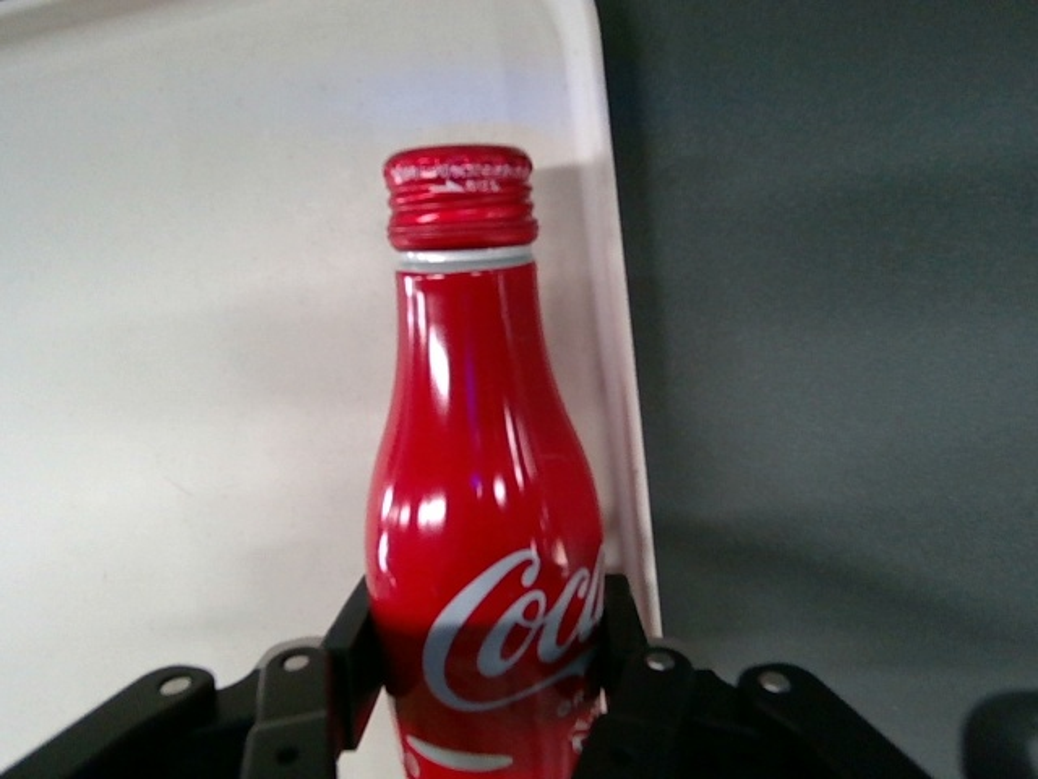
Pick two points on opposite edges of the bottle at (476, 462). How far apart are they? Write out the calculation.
True span ≈ 4.0 cm
Edge pixels: (377, 462), (586, 462)
Apparent span = 586 - 377 = 209 px
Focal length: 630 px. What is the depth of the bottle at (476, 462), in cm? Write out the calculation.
Distance from the camera = focal length · true span / apparent span = 630 · 4.0 / 209 = 12.1 cm
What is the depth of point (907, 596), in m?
0.159
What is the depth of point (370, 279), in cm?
16.5
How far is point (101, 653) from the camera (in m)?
0.218
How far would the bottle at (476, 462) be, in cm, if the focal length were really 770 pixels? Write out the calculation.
Distance from the camera = focal length · true span / apparent span = 770 · 4.0 / 209 = 14.7 cm
